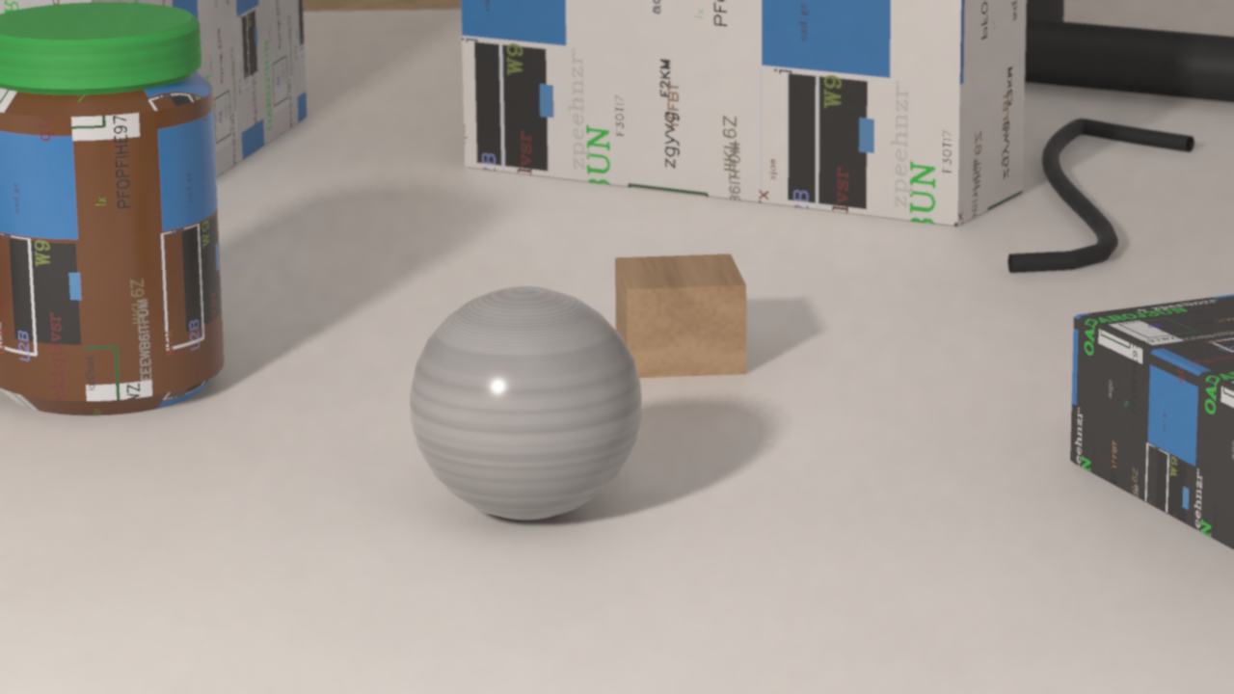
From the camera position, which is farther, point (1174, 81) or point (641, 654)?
point (1174, 81)

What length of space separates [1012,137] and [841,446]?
0.288 meters

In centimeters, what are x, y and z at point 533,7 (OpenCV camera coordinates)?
(-2.9, -11.8, 123.0)

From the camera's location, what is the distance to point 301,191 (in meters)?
1.229

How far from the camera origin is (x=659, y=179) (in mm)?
1221

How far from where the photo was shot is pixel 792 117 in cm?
118.9

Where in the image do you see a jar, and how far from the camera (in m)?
(106, 209), 0.951 m

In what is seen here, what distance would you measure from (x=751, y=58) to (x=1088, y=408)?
1.029 feet

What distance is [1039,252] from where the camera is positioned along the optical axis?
44.71 inches

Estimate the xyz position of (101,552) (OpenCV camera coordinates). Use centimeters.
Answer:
(-12.5, 5.0, 86.1)

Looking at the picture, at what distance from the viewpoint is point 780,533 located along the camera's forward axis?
2.852 ft

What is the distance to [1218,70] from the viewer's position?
134.0cm

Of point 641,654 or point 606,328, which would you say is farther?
point 606,328

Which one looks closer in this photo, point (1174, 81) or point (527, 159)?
point (527, 159)

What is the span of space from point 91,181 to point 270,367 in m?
0.094

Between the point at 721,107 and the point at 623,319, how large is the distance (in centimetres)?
20.9

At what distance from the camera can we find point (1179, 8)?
1.548 meters

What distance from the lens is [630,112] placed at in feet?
4.003
